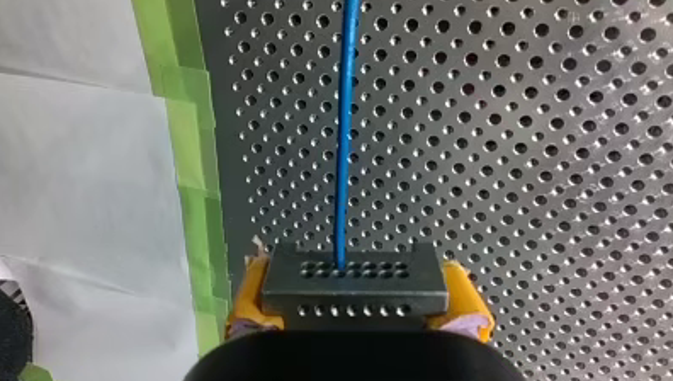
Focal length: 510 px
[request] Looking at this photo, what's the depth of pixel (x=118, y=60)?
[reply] Roughly 41.0 centimetres from the viewpoint.
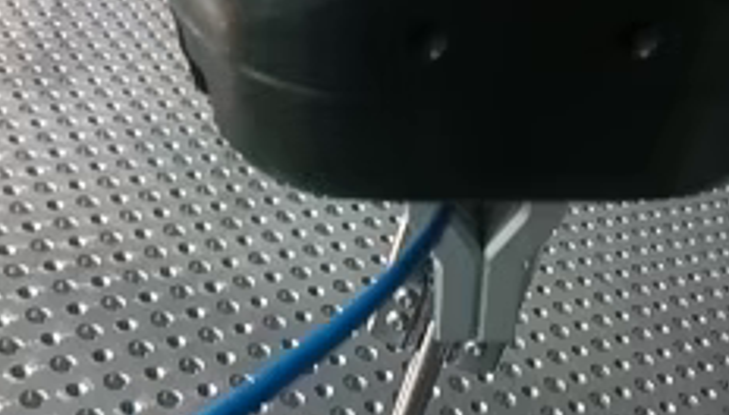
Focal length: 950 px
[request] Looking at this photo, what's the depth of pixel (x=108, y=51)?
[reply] Roughly 56.9 centimetres from the viewpoint.
